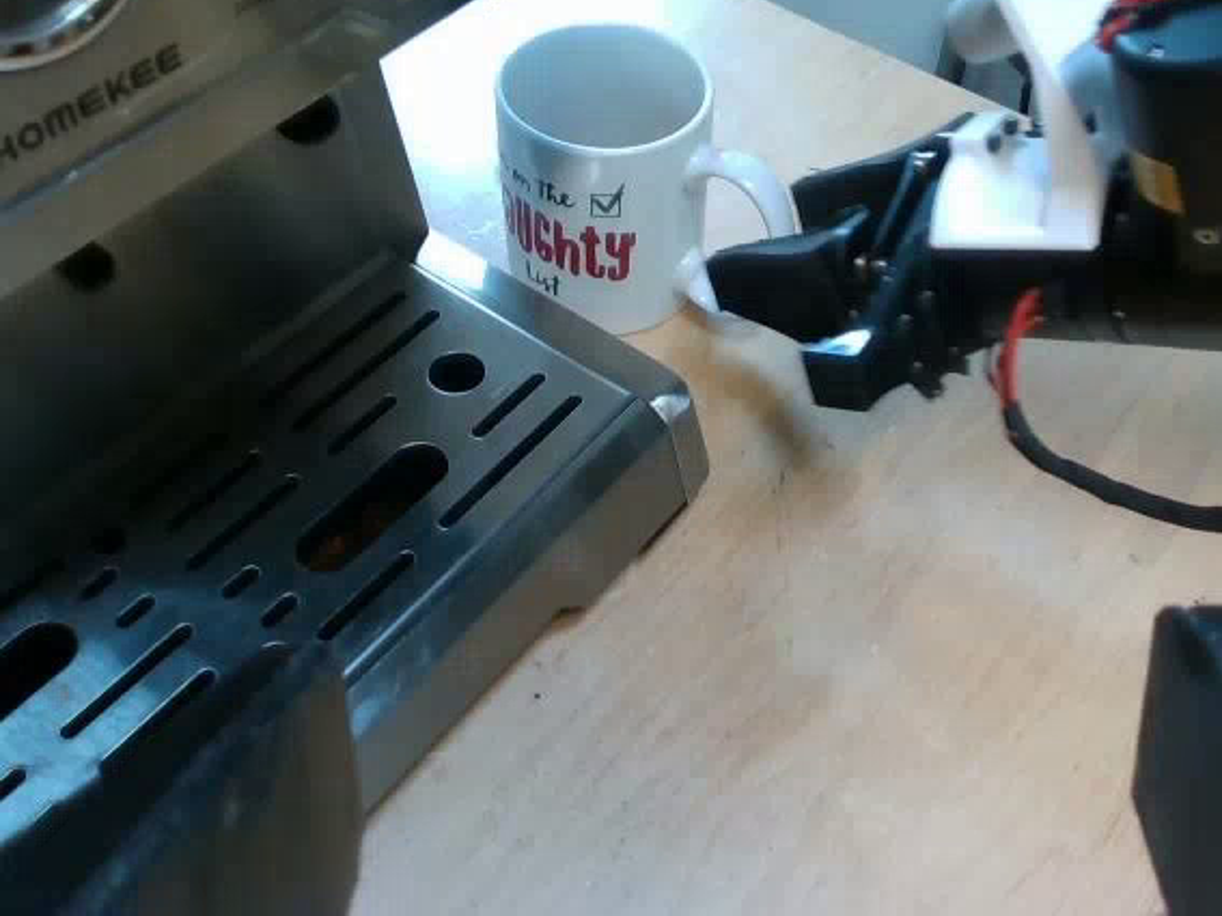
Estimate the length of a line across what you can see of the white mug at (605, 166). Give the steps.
True span ≈ 11.9 cm
Edges: (524, 48), (698, 302)
Span in pixels = √((698 − 524)² + (302 − 48)²) = 308 px
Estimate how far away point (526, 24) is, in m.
0.67
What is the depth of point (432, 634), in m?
0.37
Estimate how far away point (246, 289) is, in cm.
41.4
